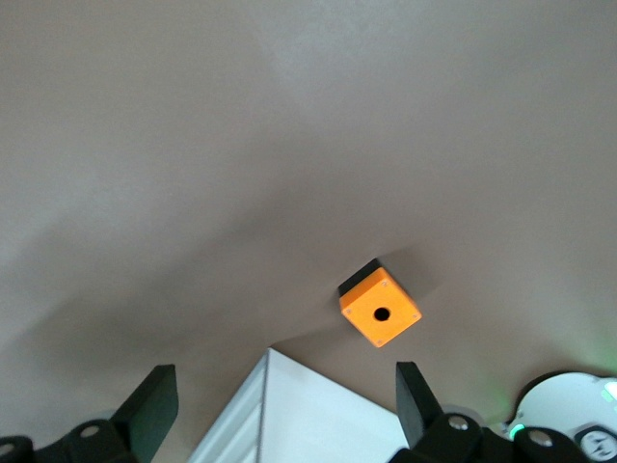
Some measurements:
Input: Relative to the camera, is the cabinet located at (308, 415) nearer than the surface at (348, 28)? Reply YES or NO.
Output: NO
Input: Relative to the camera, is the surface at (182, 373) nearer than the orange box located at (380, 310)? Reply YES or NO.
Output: NO
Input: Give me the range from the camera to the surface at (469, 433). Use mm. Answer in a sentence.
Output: Along the camera's viewing axis, the surface at (469, 433) is 99 mm out.
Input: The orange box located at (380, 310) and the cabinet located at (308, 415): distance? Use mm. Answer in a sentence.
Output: The estimated distance from the cabinet located at (308, 415) to the orange box located at (380, 310) is 163 mm.
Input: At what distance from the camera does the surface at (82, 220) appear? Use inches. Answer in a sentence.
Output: From where the picture was taken, the surface at (82, 220) is about 19.0 in away.
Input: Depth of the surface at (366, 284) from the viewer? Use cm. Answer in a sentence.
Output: The surface at (366, 284) appears at a camera distance of 47.6 cm.
